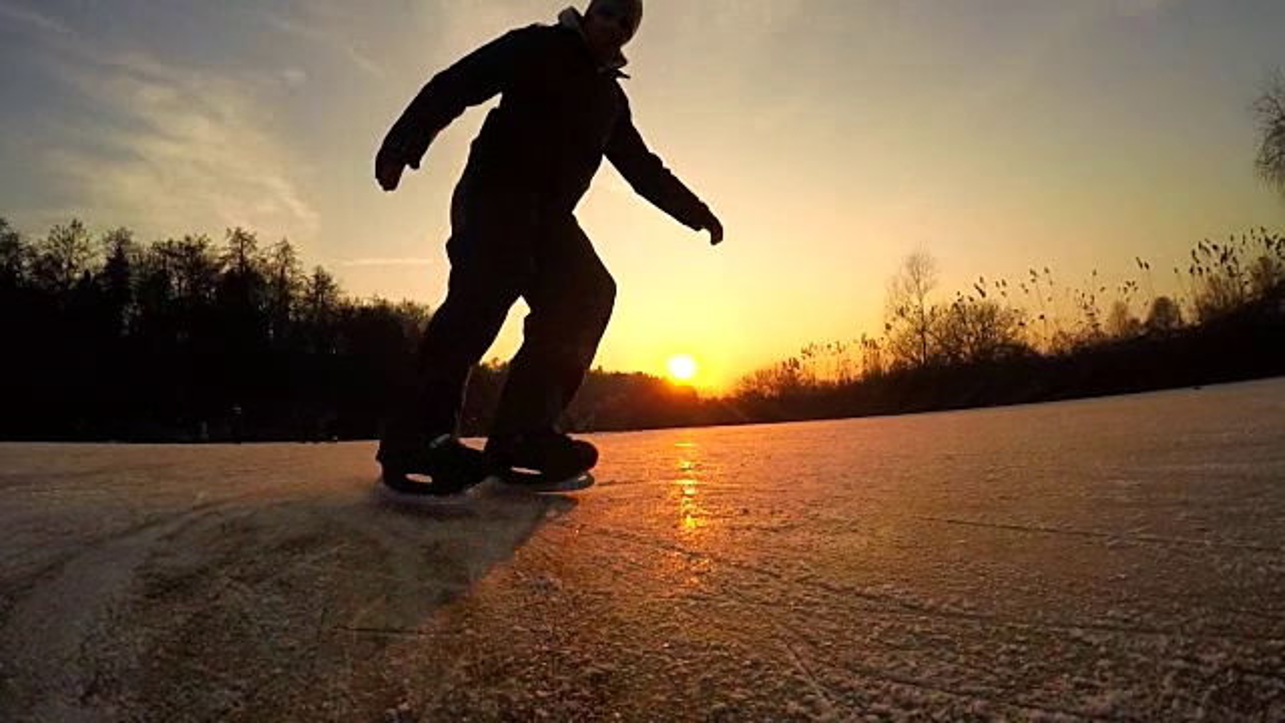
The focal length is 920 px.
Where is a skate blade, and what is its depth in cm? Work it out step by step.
Location: (541, 483)
Endpoints: (486, 480), (593, 483)
Span in the image = √((593 − 486)² + (483 − 480)²) = 107 px
Physical span ≈ 28.2 cm
Depth = focal length × physical span / span in the image = 920 × 28.2 / 107 = 242.5 cm
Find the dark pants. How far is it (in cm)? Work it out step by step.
Location: (482, 302)
Endpoints: (452, 432), (547, 207)
Span in the image = √((547 − 452)² + (432 − 207)²) = 244 px
Physical span ≈ 65.0 cm
Depth = focal length × physical span / span in the image = 920 × 65.0 / 244 = 245.1 cm
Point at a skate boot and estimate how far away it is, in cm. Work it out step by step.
Location: (543, 460)
Endpoints: (486, 454), (593, 466)
Span in the image = √((593 − 486)² + (466 − 454)²) = 108 px
Physical span ≈ 28.9 cm
Depth = focal length × physical span / span in the image = 920 × 28.9 / 108 = 246.2 cm
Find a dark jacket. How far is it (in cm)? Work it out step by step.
Location: (541, 121)
Endpoints: (428, 85), (709, 213)
Span in the image = √((709 − 428)² + (213 − 85)²) = 309 px
Physical span ≈ 86.6 cm
Depth = focal length × physical span / span in the image = 920 × 86.6 / 309 = 257.8 cm
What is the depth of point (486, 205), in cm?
243.4
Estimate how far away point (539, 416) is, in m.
2.641
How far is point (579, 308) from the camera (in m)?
2.678
